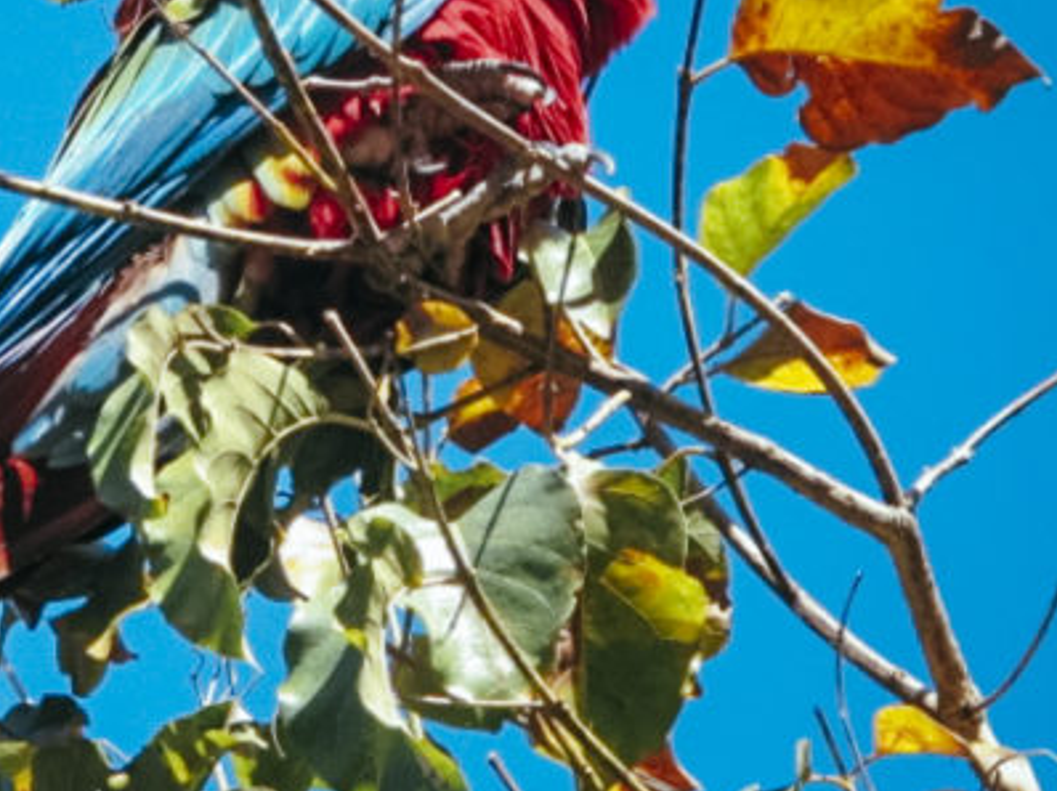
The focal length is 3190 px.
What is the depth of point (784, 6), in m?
1.27
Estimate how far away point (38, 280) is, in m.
1.47
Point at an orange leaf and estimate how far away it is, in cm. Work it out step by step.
Pixel: (869, 49)
Edges: (736, 25), (1039, 75)
Apparent size = √((1039 − 736)² + (75 − 25)²) = 307 px
True size ≈ 12.2 cm
Distance from the camera = focal length × true size / apparent size = 3190 × 12.2 / 307 = 126.8 cm
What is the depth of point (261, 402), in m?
1.13
